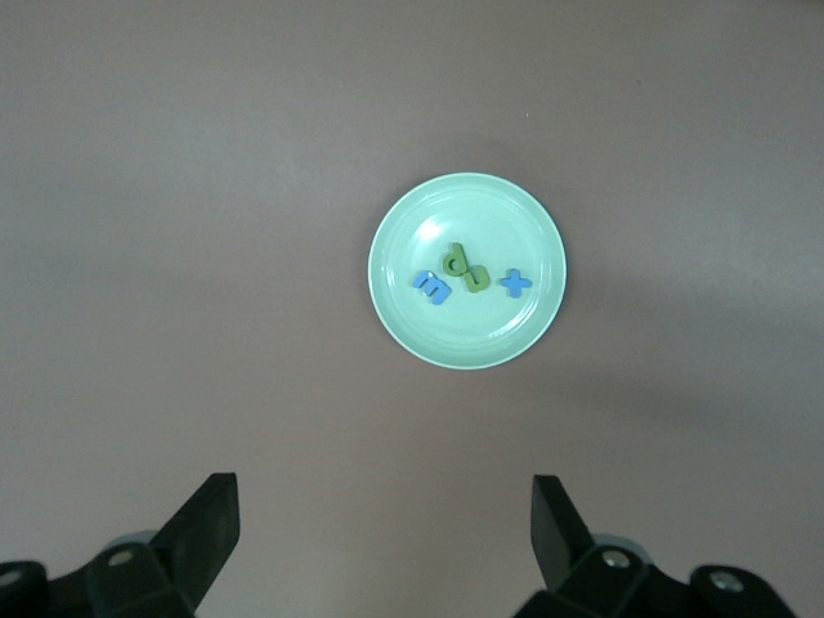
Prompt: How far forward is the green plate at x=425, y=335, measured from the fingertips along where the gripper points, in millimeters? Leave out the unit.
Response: 374

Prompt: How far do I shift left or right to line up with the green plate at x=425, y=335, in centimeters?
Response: right by 2.0

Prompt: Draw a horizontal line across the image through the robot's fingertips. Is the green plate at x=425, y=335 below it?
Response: no

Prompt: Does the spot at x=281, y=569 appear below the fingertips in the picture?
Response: yes

